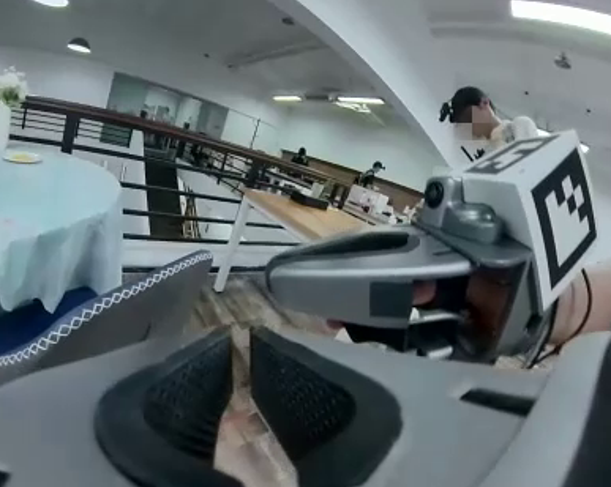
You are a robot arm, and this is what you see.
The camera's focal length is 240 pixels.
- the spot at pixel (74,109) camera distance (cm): 72.2
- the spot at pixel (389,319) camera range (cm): 11.0
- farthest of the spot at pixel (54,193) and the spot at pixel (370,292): spot at pixel (54,193)
